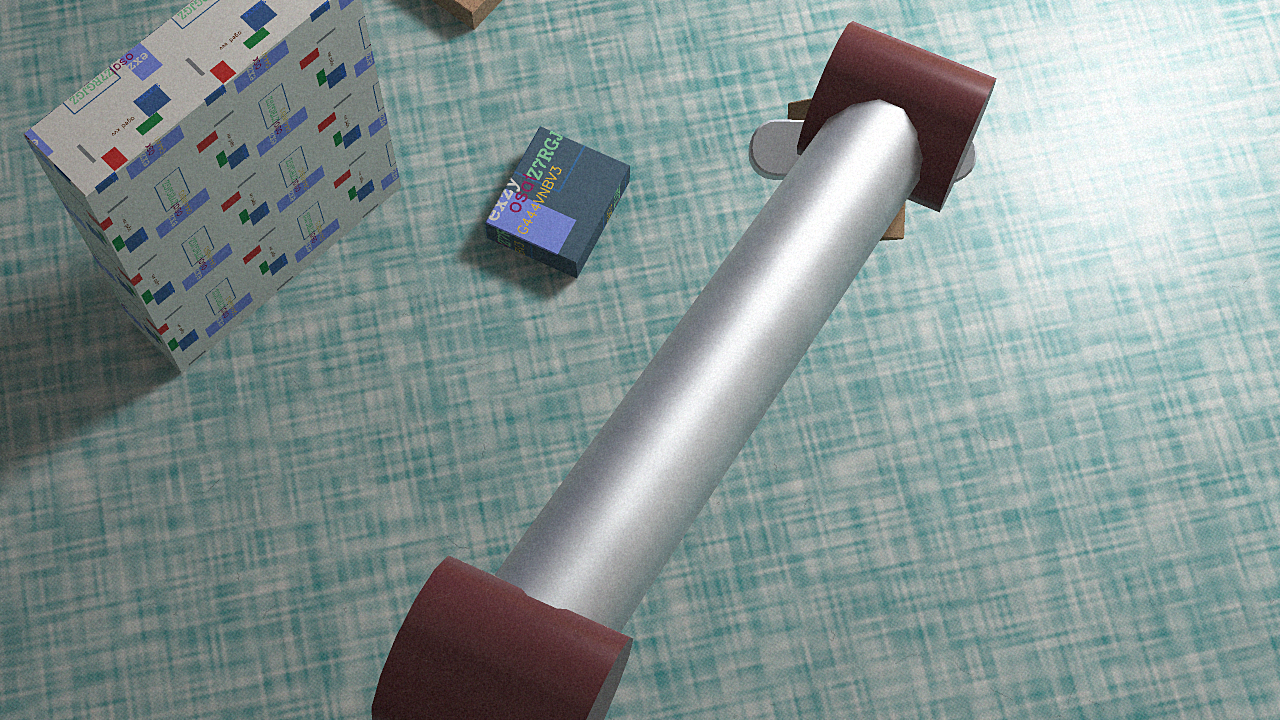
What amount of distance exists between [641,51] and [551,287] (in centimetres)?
19.8

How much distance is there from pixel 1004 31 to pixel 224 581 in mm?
682

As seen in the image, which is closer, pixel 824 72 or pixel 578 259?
pixel 824 72

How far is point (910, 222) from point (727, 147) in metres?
0.141

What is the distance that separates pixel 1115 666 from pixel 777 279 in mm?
656

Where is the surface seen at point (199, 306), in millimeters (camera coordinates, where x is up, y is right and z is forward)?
(35, -288, 1309)

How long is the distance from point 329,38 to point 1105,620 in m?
0.619

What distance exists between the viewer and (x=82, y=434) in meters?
1.344

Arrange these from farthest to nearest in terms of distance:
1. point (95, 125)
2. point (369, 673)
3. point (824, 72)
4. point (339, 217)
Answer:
point (339, 217), point (369, 673), point (95, 125), point (824, 72)

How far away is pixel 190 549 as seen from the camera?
131.6cm

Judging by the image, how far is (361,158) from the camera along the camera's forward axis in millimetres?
1334

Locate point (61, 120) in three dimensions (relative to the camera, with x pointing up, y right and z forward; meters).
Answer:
(0.135, -0.325, 1.125)

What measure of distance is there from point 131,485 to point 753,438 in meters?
0.416

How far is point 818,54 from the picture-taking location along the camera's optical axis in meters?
1.460

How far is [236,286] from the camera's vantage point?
1329mm

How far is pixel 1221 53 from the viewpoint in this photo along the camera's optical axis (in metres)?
1.465

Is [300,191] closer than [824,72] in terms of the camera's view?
No

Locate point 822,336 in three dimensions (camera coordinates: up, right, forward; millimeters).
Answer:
(16, 126, 1378)

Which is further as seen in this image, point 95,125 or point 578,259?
point 578,259

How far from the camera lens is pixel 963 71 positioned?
0.815 m

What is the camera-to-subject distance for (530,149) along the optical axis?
139.8 centimetres

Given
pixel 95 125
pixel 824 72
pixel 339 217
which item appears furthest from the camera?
pixel 339 217

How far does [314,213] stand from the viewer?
134.0 centimetres
